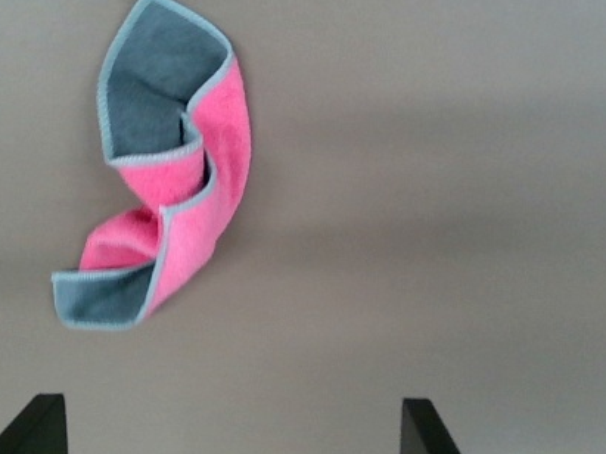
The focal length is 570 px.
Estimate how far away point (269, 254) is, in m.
0.428
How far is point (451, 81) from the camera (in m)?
0.402
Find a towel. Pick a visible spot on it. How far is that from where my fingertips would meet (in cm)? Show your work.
Where the fingertips would meet: at (238, 410), depth ≈ 16.4 cm
Towel: at (173, 100), depth ≈ 36.7 cm
Ahead = object depth − fingertip depth = 36.7 − 16.4 = 20.3 cm
Right of the fingertips ≈ -5.6 cm
Down from the fingertips ≈ -12.5 cm
Straight-line distance = √(ahead² + right² + down²) = √(20.3² + (-5.6)² + (-12.5)²) = 24.5 cm
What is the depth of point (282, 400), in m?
0.465
